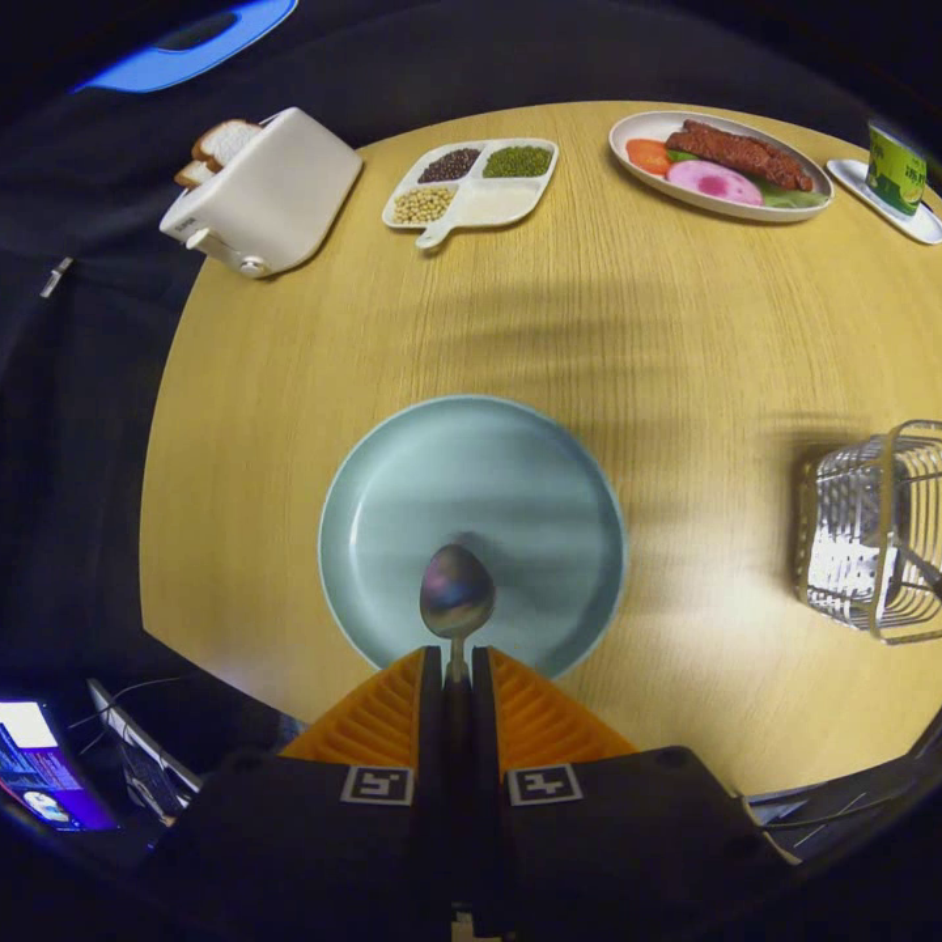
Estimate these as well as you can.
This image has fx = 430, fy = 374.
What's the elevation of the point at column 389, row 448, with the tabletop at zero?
Approx. 1.9 centimeters.
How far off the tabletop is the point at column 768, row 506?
Approx. 0.0 centimeters.
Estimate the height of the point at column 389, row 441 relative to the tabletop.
Approx. 2.2 centimeters.
